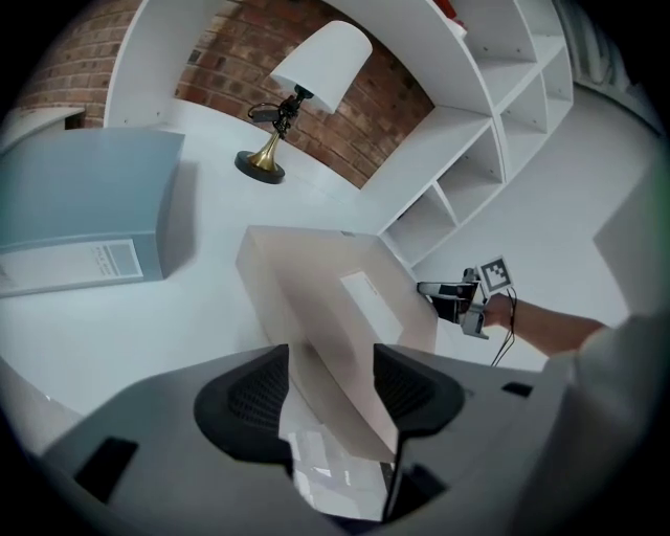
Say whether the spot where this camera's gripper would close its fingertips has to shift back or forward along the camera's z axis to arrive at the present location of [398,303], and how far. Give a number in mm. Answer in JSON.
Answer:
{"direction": "forward", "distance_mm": 106}

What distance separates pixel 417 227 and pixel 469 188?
0.266 meters

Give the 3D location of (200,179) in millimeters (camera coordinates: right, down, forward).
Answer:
(-232, -152, 204)

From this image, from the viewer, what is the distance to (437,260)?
845 millimetres

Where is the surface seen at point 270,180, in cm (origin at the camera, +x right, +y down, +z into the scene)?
(-15.0, -20.5, 33.0)

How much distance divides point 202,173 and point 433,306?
22.11 inches

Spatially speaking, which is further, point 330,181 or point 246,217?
point 330,181

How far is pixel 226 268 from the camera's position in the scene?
158 millimetres

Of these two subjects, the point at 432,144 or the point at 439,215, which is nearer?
the point at 432,144

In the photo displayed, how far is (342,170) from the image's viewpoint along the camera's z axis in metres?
0.562

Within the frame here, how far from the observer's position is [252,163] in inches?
11.74

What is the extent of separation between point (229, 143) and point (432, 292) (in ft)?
2.130

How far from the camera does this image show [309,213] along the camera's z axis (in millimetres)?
365

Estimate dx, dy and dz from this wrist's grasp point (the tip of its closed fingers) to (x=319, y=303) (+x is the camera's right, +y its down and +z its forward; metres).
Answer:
(-0.021, -0.023, 0.023)

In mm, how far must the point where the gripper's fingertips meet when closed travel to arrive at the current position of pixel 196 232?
206

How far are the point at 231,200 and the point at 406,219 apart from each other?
689 millimetres

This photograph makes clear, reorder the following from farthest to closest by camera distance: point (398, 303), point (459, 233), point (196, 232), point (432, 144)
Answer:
1. point (459, 233)
2. point (432, 144)
3. point (398, 303)
4. point (196, 232)

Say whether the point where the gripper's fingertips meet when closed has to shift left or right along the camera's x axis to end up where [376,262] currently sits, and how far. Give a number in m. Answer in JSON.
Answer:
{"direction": "right", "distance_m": 0.062}

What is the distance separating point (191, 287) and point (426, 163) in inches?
21.27

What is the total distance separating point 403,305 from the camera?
0.224 meters

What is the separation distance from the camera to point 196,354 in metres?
0.095

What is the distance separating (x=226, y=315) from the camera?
13.1 centimetres

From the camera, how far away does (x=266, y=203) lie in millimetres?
279

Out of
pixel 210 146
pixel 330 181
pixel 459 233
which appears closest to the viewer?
pixel 210 146

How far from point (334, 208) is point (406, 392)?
1.625 ft

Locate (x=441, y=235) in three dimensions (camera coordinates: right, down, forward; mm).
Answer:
(413, -126, 540)

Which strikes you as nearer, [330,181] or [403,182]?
[403,182]
